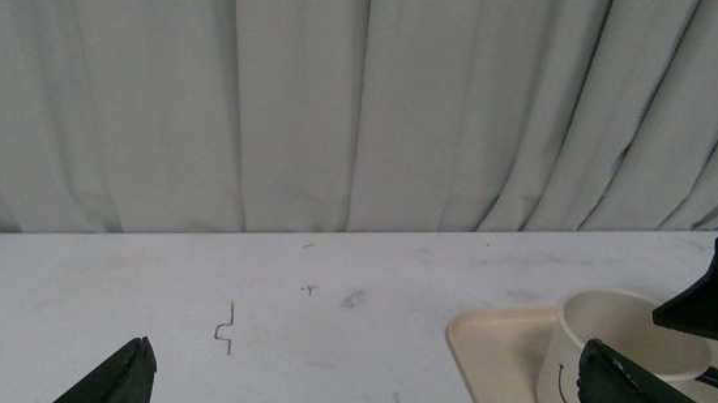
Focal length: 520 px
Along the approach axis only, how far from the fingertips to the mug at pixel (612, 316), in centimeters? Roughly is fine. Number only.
23

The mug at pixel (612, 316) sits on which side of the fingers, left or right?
right

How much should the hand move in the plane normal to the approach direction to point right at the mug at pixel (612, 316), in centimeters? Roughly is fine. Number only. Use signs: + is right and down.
22, 18

